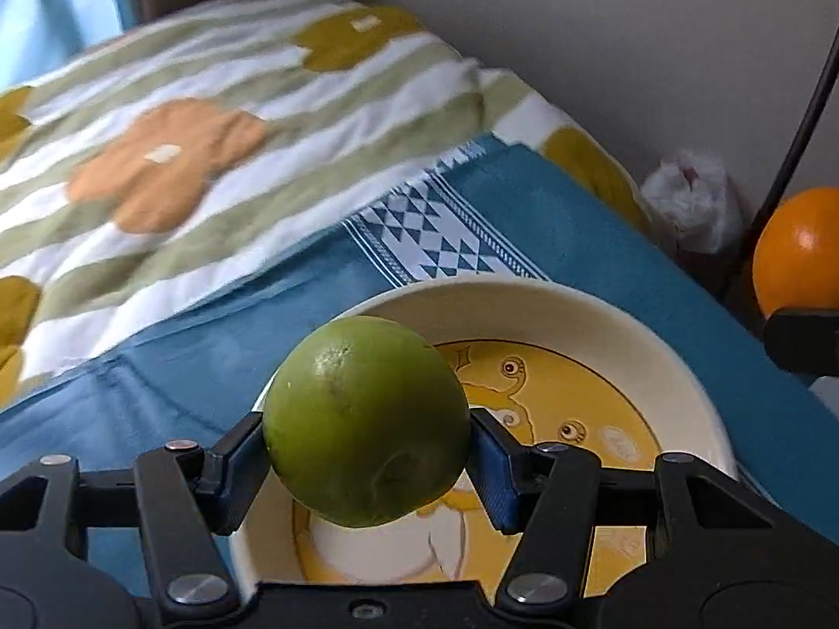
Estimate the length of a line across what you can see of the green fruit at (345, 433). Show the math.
Physical size ≈ 4.7 cm
Endpoints: (276, 473), (454, 371)
Apparent size = √((454 − 276)² + (473 − 371)²) = 205 px
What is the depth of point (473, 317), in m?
0.270
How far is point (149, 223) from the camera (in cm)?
66.3
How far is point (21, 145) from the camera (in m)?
0.818
